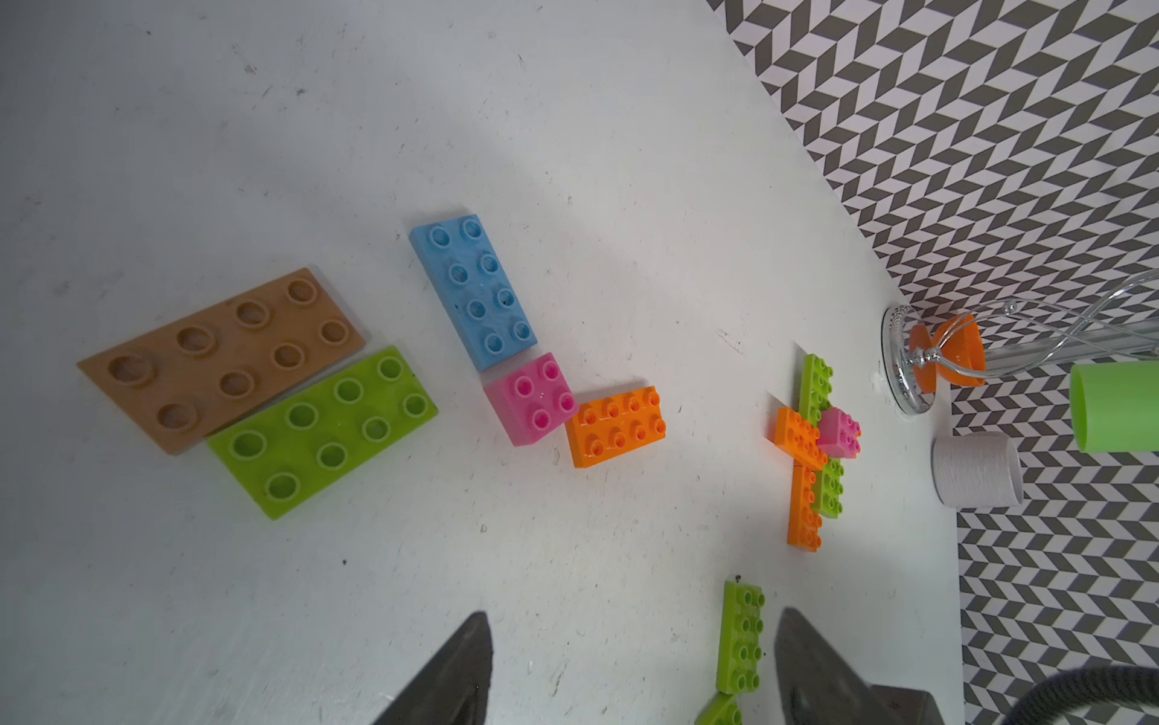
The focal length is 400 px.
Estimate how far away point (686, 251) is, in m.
0.317
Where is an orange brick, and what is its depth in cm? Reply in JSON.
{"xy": [619, 425], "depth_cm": 23.8}
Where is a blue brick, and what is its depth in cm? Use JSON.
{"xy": [474, 292], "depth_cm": 19.6}
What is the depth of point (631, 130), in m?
0.299
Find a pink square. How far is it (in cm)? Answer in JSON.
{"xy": [530, 398], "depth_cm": 19.7}
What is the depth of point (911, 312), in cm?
57.9
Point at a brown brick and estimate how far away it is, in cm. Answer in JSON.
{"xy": [220, 357], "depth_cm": 13.8}
